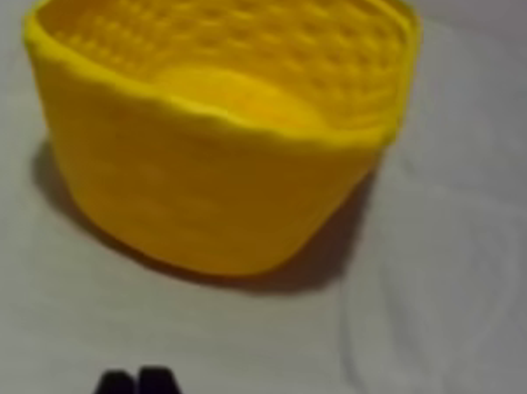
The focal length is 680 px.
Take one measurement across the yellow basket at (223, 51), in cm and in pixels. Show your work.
Real size: about 16.0 cm
Edge pixels: (26, 44), (380, 150)
Apparent size = sqrt((380 - 26)^2 + (150 - 44)^2) = 370 px
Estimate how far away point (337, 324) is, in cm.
33.5
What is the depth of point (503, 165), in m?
0.46
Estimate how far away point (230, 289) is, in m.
0.34
